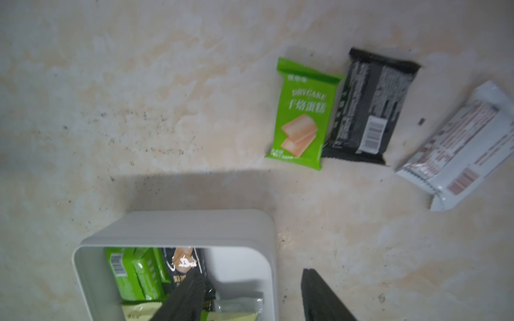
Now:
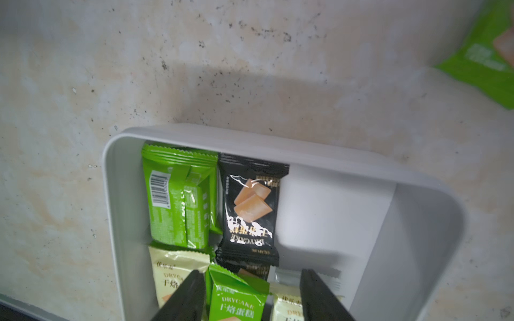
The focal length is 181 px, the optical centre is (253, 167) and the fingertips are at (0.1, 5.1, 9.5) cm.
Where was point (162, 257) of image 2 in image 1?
[131, 310]
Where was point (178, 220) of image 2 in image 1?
[135, 282]
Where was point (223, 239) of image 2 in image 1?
[172, 287]
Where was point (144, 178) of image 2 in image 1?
[106, 259]
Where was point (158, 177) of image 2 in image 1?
[115, 257]
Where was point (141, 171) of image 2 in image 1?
[104, 255]
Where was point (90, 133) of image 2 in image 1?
[72, 229]
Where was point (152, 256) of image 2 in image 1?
[124, 312]
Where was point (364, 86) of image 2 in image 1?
[234, 171]
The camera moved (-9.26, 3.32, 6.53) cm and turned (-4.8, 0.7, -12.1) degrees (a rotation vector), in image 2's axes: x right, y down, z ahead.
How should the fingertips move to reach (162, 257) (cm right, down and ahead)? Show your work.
Same point in image 1: (131, 310)
Lens distortion: small
Without the rotation = (131, 310) rotated by (4.8, -0.7, 12.1) degrees = (110, 261)
Shift in x = 110 − 162 = -52 px
Pixels from centre = 110 − 253 = -143 px
Depth = (focal length × move right − pixels from centre × move ahead) / shift = (181 × (-9.26) − (-143) × 6.53) / (-52) = (-1676.06 − (-933.79)) / (-52) = -742.27 / (-52) = 14.3 cm
Right of the camera ≈ -7.2 cm
Down from the camera ≈ 6.6 cm
Offset = (right, down, depth) − fingertips = (-7.2, 6.6, 14.3) − (0.1, 5.1, 9.5) = (-7.3, 1.5, 4.8) cm
Between the fingers? no
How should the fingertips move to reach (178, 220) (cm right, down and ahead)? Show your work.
Same point in image 1: (135, 282)
Lens distortion: small
Without the rotation = (135, 282) rotated by (4.8, -0.7, 12.1) degrees = (118, 237)
Shift in x = 118 − 178 = -60 px
Pixels from centre = 118 − 253 = -135 px
Depth = (focal length × move right − pixels from centre × move ahead) / shift = (181 × (-9.26) − (-135) × 6.53) / (-60) = (-1676.06 − (-881.55)) / (-60) = -794.51 / (-60) = 13.2 cm
Right of the camera ≈ -5.5 cm
Down from the camera ≈ 3.7 cm
Offset = (right, down, depth) − fingertips = (-5.5, 3.7, 13.2) − (0.1, 5.1, 9.5) = (-5.6, -1.4, 3.7) cm
Between the fingers? no
